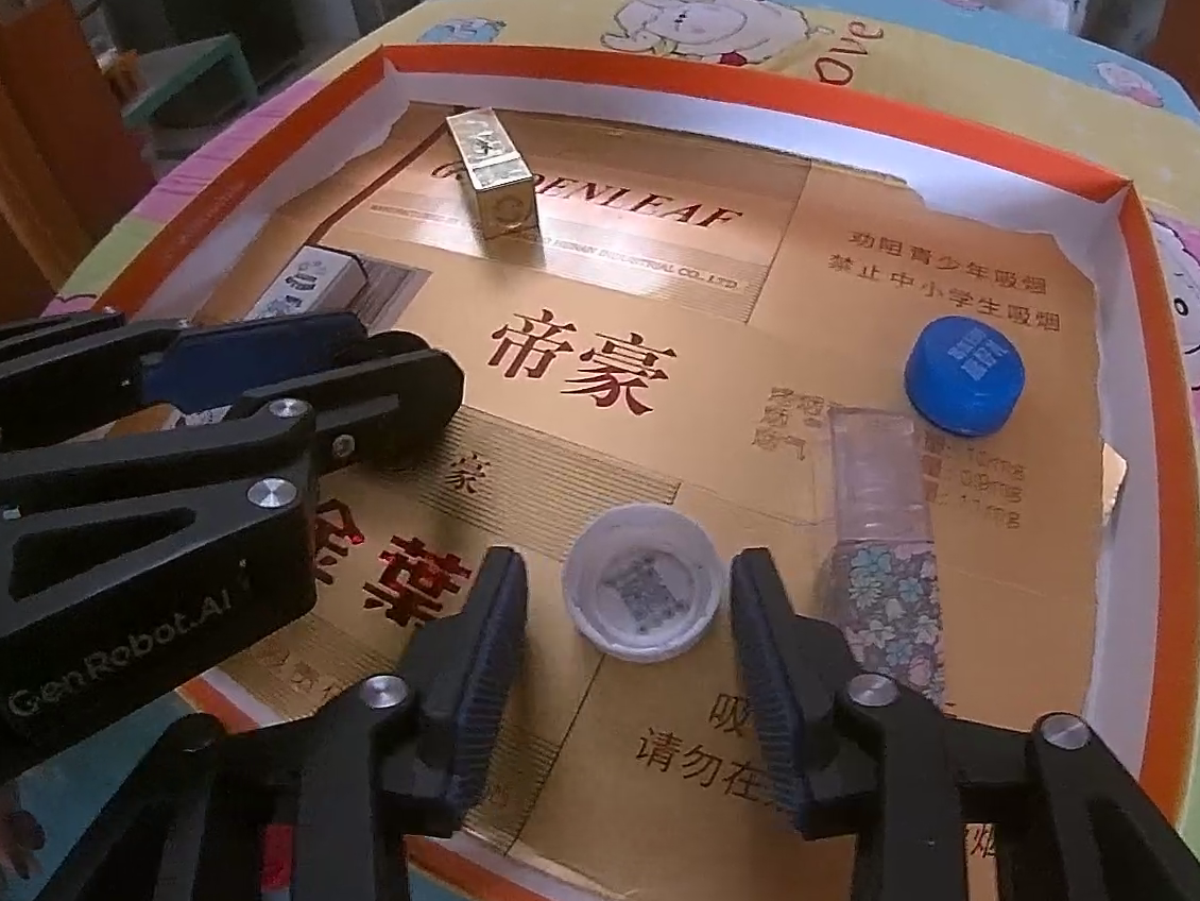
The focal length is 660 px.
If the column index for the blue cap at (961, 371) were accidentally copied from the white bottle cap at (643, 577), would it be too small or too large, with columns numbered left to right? Too small
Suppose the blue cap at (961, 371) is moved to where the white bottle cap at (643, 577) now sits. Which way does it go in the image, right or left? Left
